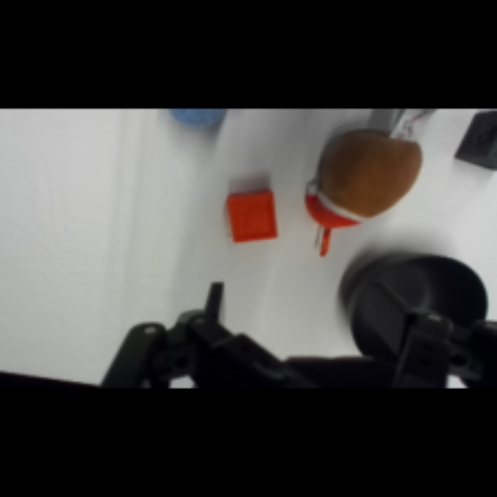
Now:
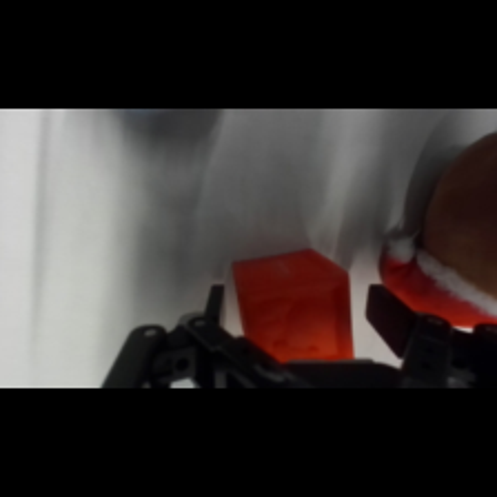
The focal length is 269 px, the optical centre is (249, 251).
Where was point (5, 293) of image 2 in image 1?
[130, 203]
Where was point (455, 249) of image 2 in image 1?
[326, 186]
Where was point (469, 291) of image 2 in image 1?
[330, 205]
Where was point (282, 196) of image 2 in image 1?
[254, 162]
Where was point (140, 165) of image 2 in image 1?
[189, 146]
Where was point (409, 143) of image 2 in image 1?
[318, 136]
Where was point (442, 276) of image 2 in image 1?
[323, 200]
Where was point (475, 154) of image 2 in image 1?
[336, 143]
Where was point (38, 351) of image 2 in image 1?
[141, 232]
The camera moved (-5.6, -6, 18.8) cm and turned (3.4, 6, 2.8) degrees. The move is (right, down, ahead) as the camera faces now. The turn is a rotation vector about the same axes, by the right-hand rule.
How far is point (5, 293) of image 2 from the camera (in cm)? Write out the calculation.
Same point in image 1: (130, 203)
Lens distortion: small
With the camera's turn undone = (130, 203) rotated by (-3.4, -6, -2.8) degrees = (94, 224)
Shift in x = 94 - 5 = 89 px
Pixels from centre = 94 - 249 = -155 px
Depth = (focal length × move right - pixels from centre × move ahead) / shift = (269 × (-5.6) - (-155) × 18.8) / 89 = (-1506.4 - (-2914)) / 89 = 1407.6 / 89 = 15.8 cm
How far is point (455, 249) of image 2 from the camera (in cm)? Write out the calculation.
Same point in image 1: (326, 186)
Lens distortion: small
With the camera's turn undone = (326, 186) rotated by (-3.4, -6, -2.8) degrees = (293, 201)
Shift in x = 293 - 455 = -162 px
Pixels from centre = 293 - 249 = 44 px
Depth = (focal length × move right - pixels from centre × move ahead) / shift = (269 × (-5.6) - 44 × 18.8) / (-162) = (-1506.4 - 827.2) / (-162) = -2333.6 / (-162) = 14.4 cm
